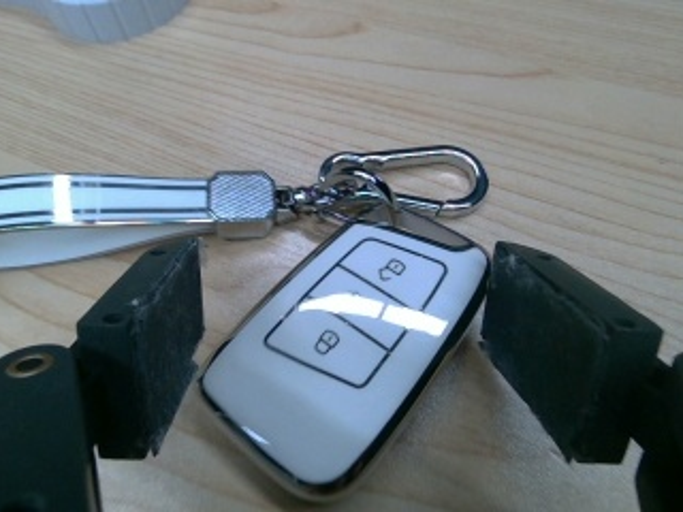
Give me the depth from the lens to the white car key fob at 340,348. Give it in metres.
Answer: 0.096 m
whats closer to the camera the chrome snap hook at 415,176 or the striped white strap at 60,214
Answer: the striped white strap
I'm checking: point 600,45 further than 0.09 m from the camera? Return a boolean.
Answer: true
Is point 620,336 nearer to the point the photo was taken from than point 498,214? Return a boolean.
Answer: true
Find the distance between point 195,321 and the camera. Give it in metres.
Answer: 0.091 m
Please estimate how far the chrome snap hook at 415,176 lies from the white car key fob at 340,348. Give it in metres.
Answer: 0.061 m
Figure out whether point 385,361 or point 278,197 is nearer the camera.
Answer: point 385,361
